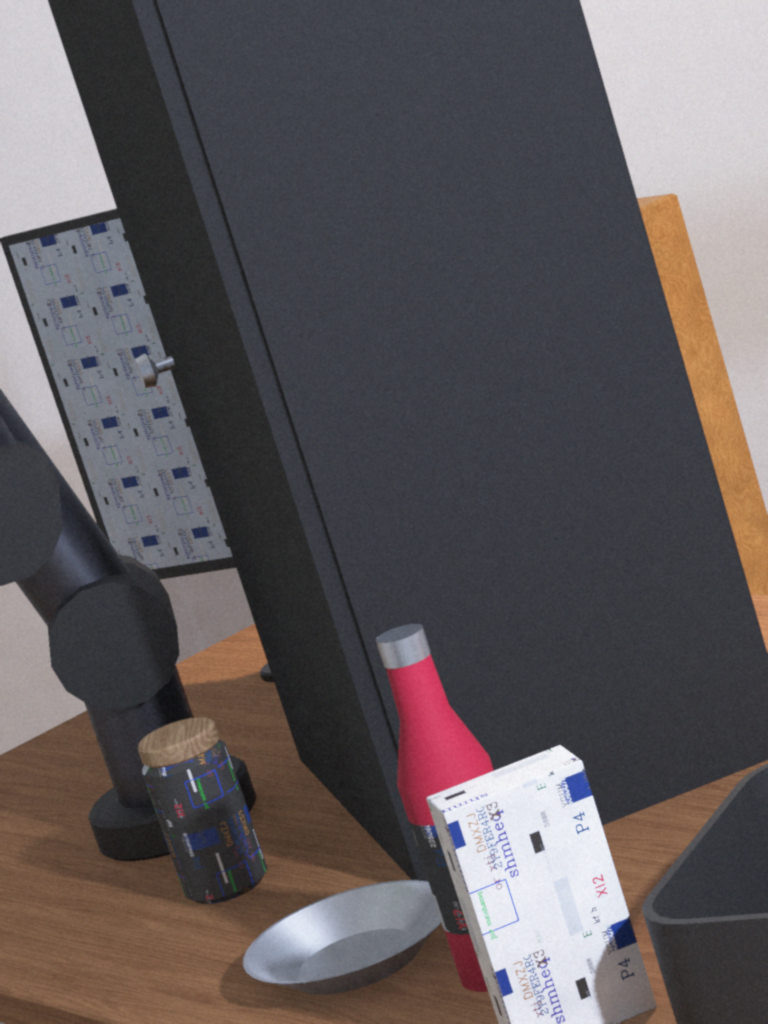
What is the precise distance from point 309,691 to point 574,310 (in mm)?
395

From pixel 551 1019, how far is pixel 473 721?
32.8 cm

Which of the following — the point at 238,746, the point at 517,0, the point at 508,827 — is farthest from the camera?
the point at 238,746

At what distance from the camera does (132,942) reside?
6.509 ft

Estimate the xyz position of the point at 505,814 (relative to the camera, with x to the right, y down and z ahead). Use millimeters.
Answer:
(70, 173, 1571)

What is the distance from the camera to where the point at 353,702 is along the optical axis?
74.64 inches

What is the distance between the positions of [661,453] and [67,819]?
0.69 metres

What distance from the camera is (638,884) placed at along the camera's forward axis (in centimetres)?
180.1

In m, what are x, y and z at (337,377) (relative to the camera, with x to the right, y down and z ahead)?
(-0.031, -0.090, 1.825)

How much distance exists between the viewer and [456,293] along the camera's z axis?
1837 millimetres

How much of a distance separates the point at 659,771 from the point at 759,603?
40.8 cm

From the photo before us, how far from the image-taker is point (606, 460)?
6.173 feet

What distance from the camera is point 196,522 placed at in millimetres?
2597

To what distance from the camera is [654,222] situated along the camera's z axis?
148.47 inches

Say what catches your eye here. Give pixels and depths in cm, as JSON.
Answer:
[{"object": "box", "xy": [542, 894], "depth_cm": 158.4}, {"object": "plate", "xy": [346, 938], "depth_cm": 185.5}]

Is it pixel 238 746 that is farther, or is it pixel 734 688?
pixel 238 746

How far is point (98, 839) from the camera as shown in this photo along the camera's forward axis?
217.6cm

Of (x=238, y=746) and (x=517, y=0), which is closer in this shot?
(x=517, y=0)
